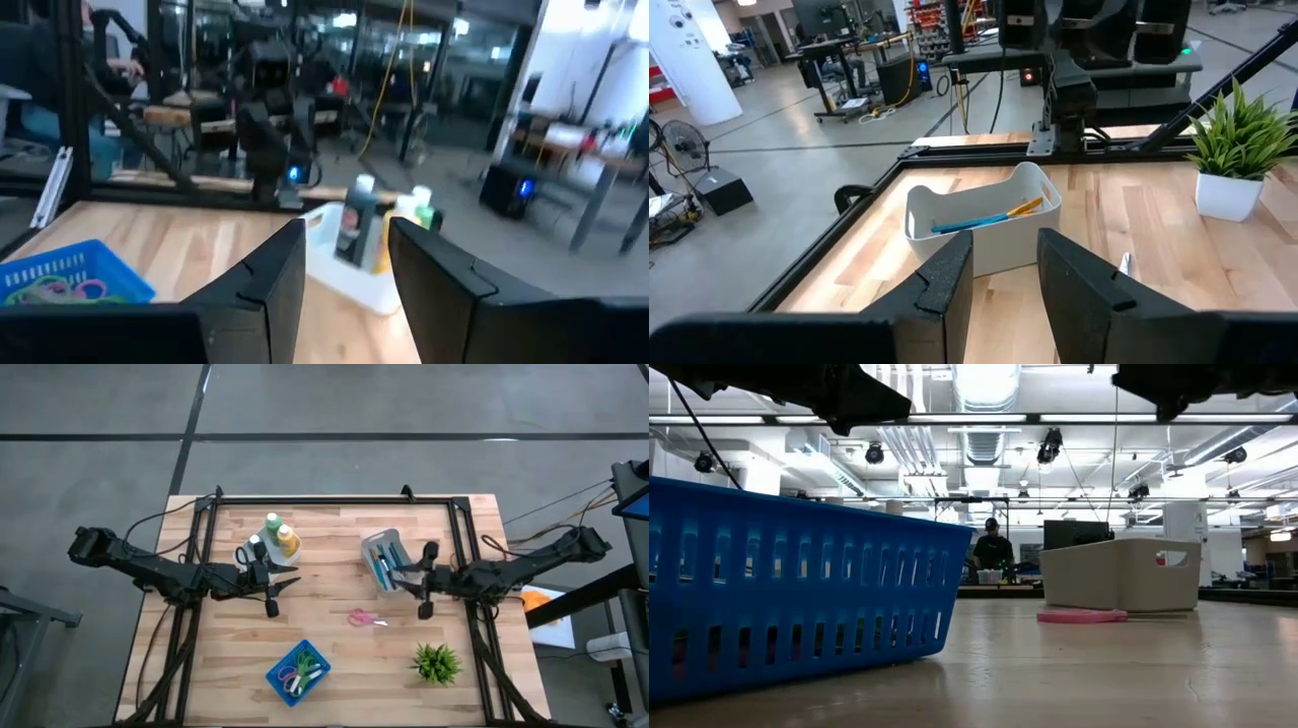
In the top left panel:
[request] Seen from my wrist camera, is the shallow white tray at (345, 278) above or below my line, and how far?
[reply] 0.246 m down
[request] what is distance of the shallow white tray at (345, 278) to the camera
[reply] 0.481 m
